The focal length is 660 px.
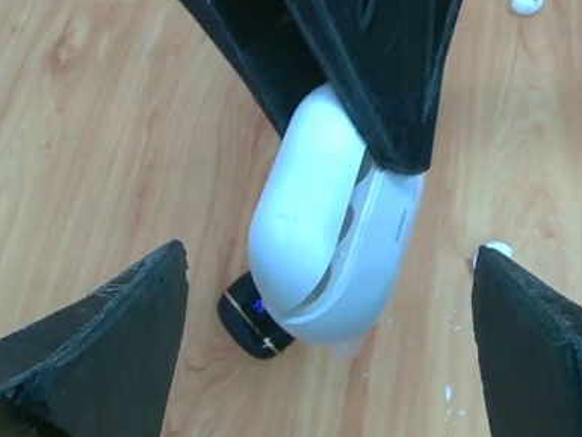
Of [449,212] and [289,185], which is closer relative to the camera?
[289,185]

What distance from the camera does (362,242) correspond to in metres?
0.148

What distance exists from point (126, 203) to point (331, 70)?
14.12 inches

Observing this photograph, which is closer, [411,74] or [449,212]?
[411,74]

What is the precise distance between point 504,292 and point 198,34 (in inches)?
17.71

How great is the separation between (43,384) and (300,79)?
12.3 centimetres

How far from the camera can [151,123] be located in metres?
0.503

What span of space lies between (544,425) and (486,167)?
13.77 inches

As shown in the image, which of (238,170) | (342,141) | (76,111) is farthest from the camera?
(76,111)

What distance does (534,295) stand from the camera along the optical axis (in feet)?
0.362

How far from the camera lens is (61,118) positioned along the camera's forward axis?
1.718 feet

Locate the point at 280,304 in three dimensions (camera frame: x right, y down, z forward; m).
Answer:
(-0.002, 0.019, 0.146)

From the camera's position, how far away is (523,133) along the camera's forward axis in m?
0.430

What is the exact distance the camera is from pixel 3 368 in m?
0.083

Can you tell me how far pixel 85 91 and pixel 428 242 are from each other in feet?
0.980

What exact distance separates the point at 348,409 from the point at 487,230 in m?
0.141

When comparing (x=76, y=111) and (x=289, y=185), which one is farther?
(x=76, y=111)

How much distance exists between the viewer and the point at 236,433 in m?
0.405

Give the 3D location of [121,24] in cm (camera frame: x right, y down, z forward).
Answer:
(-14.0, -16.2, 54.6)

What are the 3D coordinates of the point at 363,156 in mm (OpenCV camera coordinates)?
(17, -15, 151)

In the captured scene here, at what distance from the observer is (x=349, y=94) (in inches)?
5.80

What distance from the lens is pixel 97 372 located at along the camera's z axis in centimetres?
9.4

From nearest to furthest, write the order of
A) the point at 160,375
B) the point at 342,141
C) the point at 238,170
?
the point at 160,375, the point at 342,141, the point at 238,170
